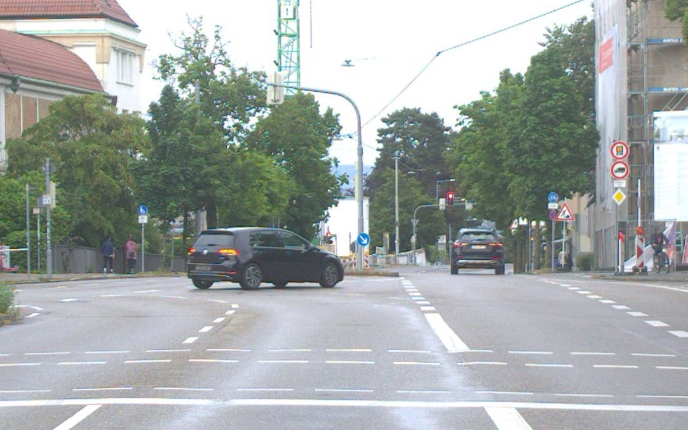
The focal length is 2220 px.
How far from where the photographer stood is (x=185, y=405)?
1793 cm

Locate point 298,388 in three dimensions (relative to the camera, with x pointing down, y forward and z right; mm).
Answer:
(1513, 19428, -402)

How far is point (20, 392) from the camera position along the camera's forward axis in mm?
19357

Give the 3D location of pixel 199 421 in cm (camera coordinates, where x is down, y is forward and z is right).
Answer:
(156, 1683, -110)

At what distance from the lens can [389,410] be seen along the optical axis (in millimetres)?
17480

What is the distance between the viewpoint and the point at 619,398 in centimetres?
1932

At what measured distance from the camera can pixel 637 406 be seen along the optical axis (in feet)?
60.7

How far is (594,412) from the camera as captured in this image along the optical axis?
58.1 feet

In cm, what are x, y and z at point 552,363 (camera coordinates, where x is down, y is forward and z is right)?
(158, 2384, 224)

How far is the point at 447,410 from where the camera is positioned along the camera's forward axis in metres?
17.6

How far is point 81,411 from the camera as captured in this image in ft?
56.7

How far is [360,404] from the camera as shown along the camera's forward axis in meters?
18.1
